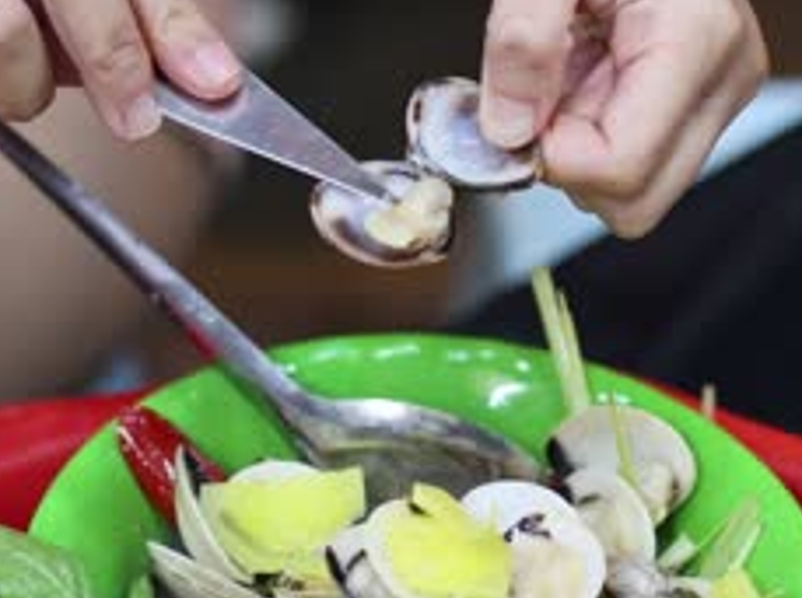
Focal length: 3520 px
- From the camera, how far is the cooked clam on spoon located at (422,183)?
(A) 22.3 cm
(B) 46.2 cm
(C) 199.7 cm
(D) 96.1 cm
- D
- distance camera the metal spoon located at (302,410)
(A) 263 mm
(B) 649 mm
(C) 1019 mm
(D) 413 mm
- C
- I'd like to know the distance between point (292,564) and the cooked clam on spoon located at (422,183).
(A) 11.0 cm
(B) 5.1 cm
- A
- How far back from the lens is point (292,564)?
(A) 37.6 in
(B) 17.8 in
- A
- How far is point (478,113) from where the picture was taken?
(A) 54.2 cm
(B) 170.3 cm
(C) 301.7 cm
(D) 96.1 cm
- D
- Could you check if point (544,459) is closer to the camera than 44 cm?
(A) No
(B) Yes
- A
